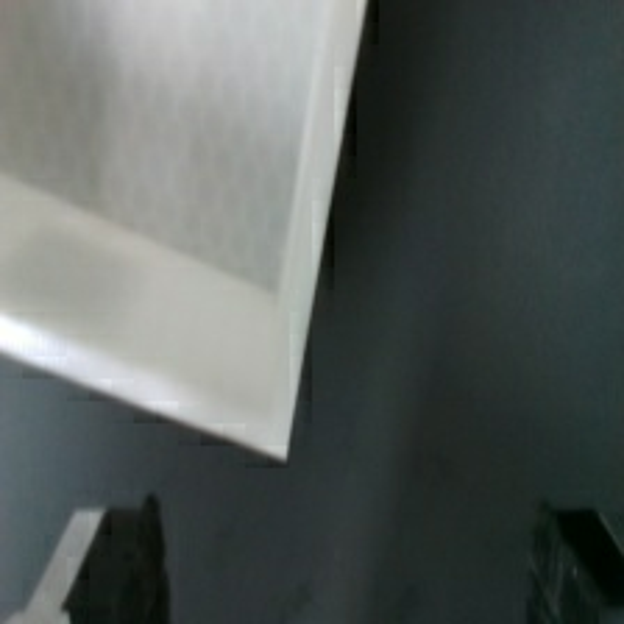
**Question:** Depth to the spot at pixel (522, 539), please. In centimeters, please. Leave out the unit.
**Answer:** 15.9

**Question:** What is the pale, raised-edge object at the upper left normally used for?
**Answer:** Holding or storing things

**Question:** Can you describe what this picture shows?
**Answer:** Part of a white, shallow tray or box with raised sides sits on a dark surface, with the tips of a gripper at the bottom edge.

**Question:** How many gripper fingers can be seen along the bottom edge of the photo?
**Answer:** There are two gripper fingers.

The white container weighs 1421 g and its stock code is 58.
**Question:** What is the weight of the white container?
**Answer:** 1421 g

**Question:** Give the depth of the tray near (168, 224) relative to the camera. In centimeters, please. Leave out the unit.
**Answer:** 12.6

